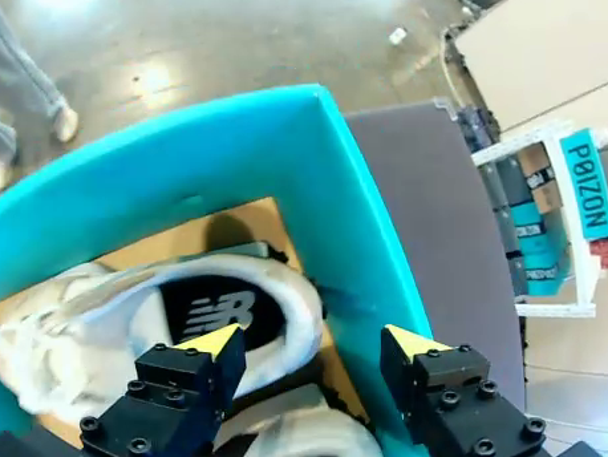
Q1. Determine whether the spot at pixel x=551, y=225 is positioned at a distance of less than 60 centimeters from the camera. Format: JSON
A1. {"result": false}

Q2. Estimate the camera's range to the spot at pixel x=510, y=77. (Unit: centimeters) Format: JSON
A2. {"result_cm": 130.1}

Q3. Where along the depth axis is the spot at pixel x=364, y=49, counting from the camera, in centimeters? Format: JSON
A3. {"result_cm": 137.9}

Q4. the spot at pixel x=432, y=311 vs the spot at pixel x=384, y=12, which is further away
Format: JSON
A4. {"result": "spot at pixel x=384, y=12"}

